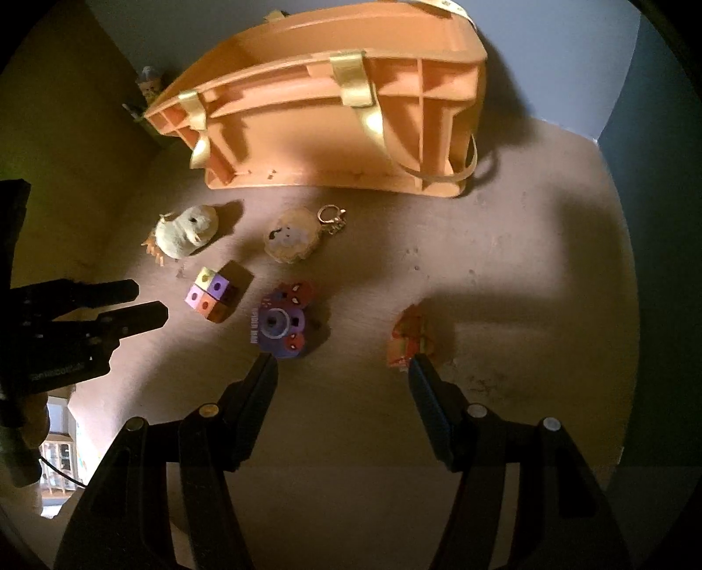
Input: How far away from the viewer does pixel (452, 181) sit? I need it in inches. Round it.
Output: Looks like 8 in.
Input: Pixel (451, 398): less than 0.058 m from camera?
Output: no
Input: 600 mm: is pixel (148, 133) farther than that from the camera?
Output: no
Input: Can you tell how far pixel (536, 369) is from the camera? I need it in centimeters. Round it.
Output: Estimated at 16 cm.
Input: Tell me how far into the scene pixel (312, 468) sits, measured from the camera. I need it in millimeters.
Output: 176 mm from the camera.
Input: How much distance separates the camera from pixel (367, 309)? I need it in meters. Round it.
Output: Depth: 0.21 m.
